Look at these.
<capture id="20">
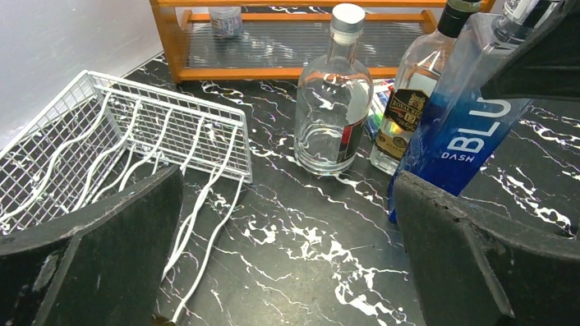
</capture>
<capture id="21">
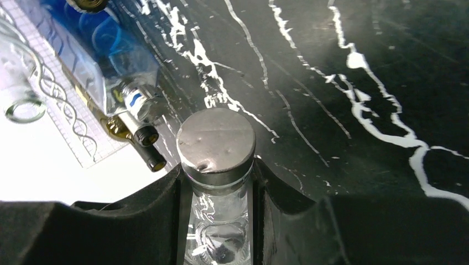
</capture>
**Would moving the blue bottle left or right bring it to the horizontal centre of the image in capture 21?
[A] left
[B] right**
B

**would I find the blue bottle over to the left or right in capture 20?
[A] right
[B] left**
A

